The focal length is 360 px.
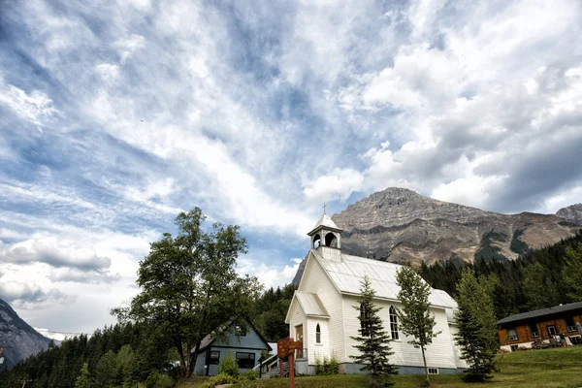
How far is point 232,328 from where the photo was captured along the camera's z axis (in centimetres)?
3538

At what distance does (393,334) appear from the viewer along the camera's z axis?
27359 millimetres

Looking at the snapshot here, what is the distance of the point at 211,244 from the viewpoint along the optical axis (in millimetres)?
32344

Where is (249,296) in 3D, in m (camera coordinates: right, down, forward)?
(-3.60, 8.94, 31.25)

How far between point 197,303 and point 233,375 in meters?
7.04

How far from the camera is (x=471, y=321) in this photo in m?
24.2

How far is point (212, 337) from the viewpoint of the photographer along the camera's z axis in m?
30.9

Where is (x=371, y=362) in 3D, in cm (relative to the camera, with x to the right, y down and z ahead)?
(463, 973, 2067)

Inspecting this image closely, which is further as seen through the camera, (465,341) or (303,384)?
(465,341)

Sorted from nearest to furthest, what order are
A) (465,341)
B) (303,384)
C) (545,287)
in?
(303,384)
(465,341)
(545,287)

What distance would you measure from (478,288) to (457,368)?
22.5 ft

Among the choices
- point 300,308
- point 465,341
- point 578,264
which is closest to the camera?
point 465,341

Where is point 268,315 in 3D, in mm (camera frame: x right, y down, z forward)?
(-4917, 26259, 77125)

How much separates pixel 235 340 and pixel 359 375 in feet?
73.7

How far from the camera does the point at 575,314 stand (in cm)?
4394

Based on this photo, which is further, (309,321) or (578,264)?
(578,264)

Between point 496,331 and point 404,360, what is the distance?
8.36 m

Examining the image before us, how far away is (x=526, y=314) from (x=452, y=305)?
26.4m

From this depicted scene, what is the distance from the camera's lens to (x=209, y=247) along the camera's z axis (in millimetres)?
32375

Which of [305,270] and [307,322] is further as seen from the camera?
[305,270]

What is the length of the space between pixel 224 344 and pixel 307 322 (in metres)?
18.5

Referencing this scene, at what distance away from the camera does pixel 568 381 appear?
17.4 meters

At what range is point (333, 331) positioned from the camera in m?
26.2
